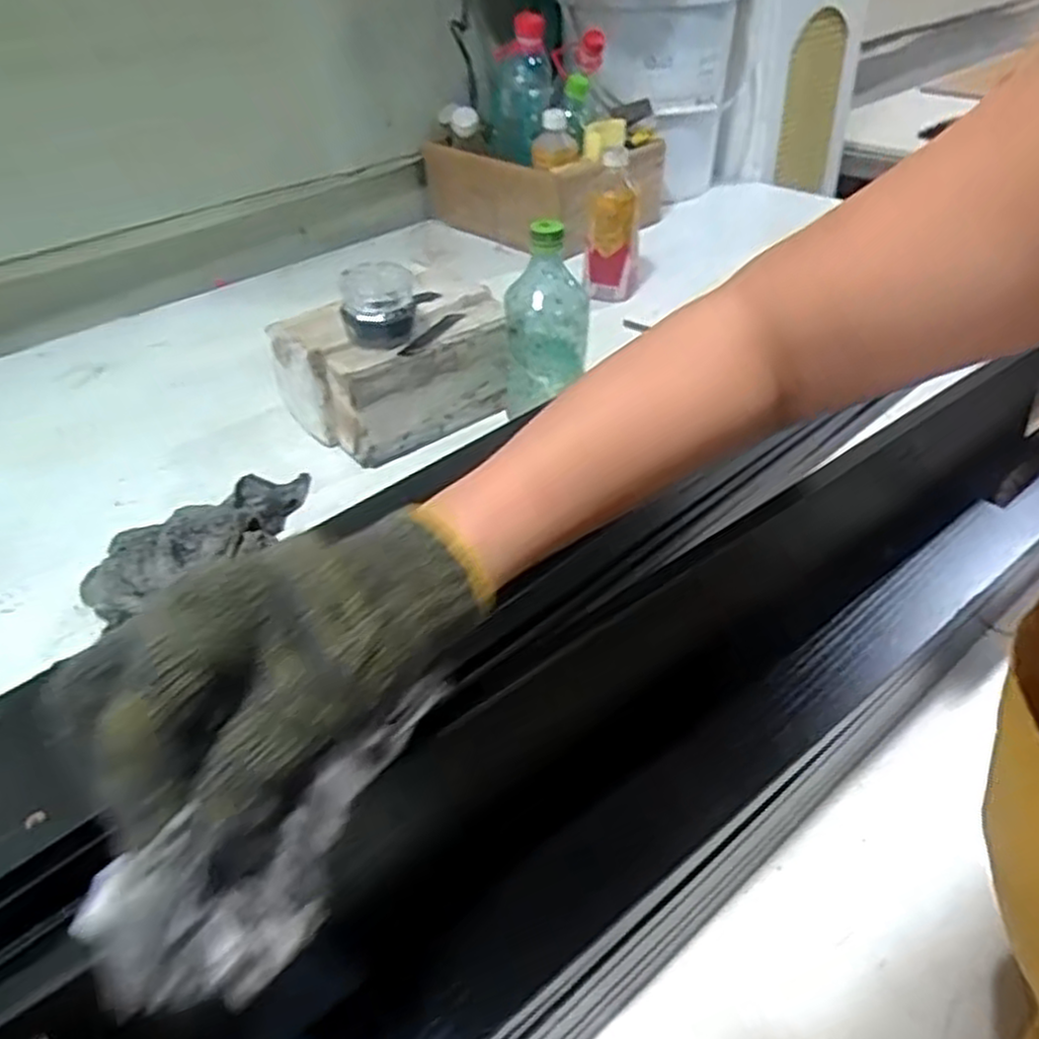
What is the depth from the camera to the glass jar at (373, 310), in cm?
73.4
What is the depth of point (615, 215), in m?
0.969
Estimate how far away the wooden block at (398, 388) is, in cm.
80.9
